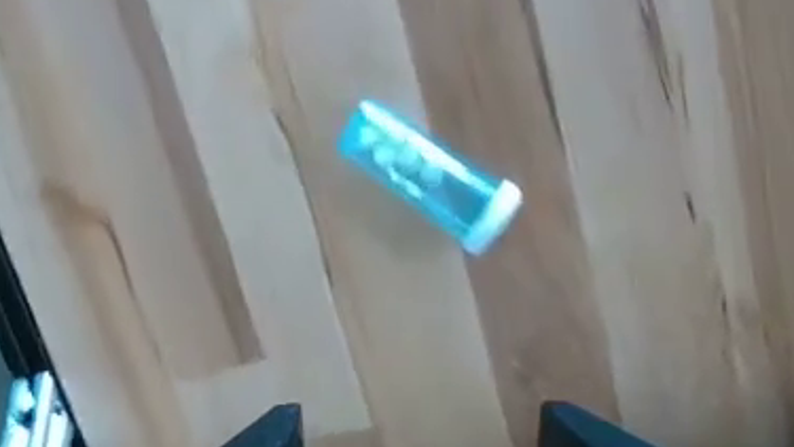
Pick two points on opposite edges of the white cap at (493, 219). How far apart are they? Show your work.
Actual size ≈ 2.8 cm
Edges: (470, 254), (516, 187)
Size in the image = sqrt((516 - 470)^2 + (254 - 187)^2) = 81 px
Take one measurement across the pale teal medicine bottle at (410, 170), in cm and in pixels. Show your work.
Actual size ≈ 6.8 cm
Edges: (345, 132), (505, 226)
Size in the image = sqrt((505 - 345)^2 + (226 - 132)^2) = 186 px
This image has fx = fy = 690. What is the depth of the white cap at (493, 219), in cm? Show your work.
Distance from the camera = focal length * actual size / size in the image = 690 * 2.8 / 81 = 23.9 cm
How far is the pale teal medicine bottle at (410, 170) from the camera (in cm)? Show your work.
Distance from the camera = focal length * actual size / size in the image = 690 * 6.8 / 186 = 25.2 cm
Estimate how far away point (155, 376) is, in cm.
30.2
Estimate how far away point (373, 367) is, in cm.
28.6
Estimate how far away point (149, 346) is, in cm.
29.8
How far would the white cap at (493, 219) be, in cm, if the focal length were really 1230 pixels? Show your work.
Distance from the camera = focal length * actual size / size in the image = 1230 * 2.8 / 81 = 42.5 cm
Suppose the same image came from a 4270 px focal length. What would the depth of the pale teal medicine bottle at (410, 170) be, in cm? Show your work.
Distance from the camera = focal length * actual size / size in the image = 4270 * 6.8 / 186 = 156.1 cm
